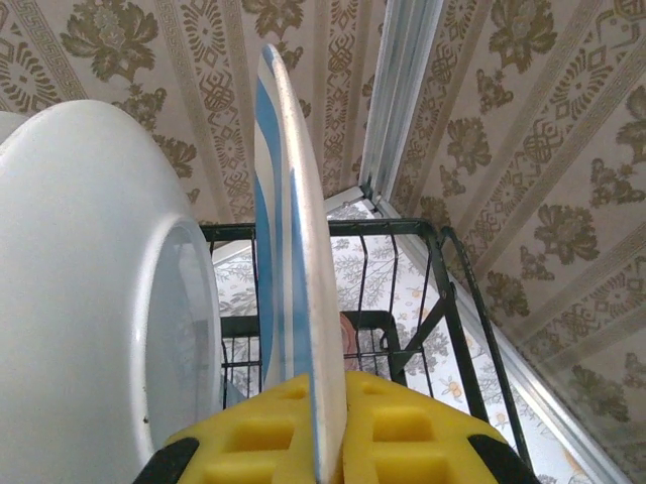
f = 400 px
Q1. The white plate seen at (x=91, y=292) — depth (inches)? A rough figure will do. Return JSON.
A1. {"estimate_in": 4}

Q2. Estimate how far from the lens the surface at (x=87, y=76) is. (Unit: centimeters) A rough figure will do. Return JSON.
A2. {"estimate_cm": 31}

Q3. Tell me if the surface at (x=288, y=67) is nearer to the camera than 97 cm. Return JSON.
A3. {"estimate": true}

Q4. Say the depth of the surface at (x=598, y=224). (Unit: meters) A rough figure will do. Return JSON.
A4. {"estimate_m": 0.35}

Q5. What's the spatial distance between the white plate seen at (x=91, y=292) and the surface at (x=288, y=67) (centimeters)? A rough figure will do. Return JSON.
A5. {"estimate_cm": 36}

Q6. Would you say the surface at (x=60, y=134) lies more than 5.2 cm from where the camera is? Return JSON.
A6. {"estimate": true}

